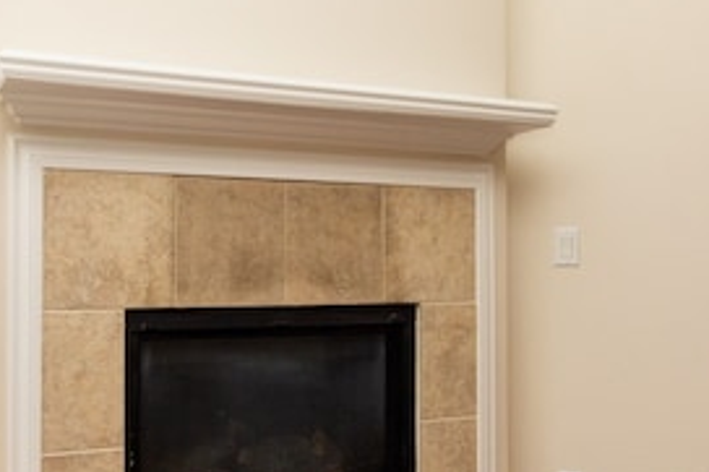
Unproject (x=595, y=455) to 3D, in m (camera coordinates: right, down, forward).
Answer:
(0.69, 0.66, 2.42)

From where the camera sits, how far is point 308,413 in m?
2.02

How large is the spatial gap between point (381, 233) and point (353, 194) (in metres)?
0.14

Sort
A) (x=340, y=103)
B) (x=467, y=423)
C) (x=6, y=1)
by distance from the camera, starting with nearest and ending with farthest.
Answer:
(x=6, y=1) → (x=340, y=103) → (x=467, y=423)

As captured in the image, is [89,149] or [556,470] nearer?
[89,149]

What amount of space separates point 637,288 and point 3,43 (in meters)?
1.87

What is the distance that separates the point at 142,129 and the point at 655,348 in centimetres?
162

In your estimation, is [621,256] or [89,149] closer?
[89,149]

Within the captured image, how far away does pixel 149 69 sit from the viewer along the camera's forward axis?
5.12 ft

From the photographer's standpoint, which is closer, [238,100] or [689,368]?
[238,100]

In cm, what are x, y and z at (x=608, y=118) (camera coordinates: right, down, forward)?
(71, -34, 244)

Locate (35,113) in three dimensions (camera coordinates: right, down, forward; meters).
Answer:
(-0.68, -0.26, 1.51)

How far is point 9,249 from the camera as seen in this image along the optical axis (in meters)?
1.53

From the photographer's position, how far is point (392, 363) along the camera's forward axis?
213 centimetres

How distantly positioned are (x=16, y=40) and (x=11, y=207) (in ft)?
1.19

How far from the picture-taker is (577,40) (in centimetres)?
247

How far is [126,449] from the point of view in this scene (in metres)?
1.66

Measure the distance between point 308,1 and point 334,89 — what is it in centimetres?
30

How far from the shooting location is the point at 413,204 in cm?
213

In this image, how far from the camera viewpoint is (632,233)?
7.94ft

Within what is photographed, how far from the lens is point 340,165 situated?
200cm

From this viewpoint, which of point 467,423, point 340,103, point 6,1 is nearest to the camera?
point 6,1

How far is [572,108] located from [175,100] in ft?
4.33
